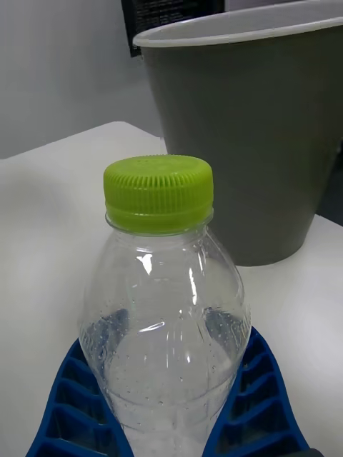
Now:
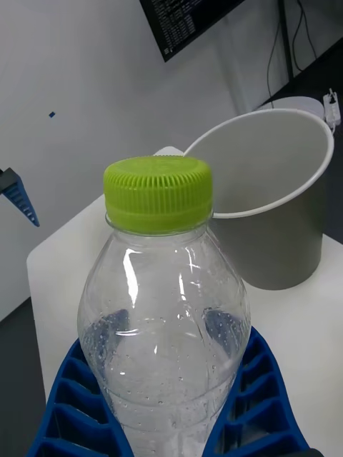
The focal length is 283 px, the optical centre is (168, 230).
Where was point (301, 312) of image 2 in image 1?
[288, 295]
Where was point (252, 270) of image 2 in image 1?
[228, 218]
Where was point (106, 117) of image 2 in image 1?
[53, 101]
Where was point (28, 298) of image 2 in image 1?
out of view
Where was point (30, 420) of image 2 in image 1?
out of view
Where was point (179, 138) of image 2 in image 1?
hidden
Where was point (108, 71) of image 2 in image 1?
[67, 53]
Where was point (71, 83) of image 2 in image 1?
[20, 48]
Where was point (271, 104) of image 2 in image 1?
hidden
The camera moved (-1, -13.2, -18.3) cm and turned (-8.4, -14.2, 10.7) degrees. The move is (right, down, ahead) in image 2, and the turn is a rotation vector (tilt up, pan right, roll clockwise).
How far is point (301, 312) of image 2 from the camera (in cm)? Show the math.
Match in image 1: (288, 295)
Lens distortion: small
Corrected for the turn = (288, 295) rotated by (8.4, 14.2, -10.7) degrees = (387, 226)
Shift in x = 387 − 301 = 86 px
Pixels from centre = 387 − 168 = 219 px
Depth = (focal length × move right − pixels from centre × move ahead) ÷ shift = (283 × (-1) − 219 × (-18.3)) ÷ 86 = (-283 − (-4007.7)) ÷ 86 = 3724.7 ÷ 86 = 43.3 cm
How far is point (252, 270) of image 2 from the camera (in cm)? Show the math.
Match in image 1: (228, 218)
Lens distortion: small
Corrected for the turn = (228, 218) rotated by (8.4, 14.2, -10.7) degrees = (301, 154)
Shift in y = 154 − 270 = -116 px
Pixels from centre = 154 − 230 = -76 px
Depth = (focal length × move down − pixels from centre × move ahead) ÷ shift = (283 × (-13.2) − (-76) × (-18.3)) ÷ (-116) = (-3735.6 − 1390.8) ÷ (-116) = -5126.4 ÷ (-116) = 44.2 cm
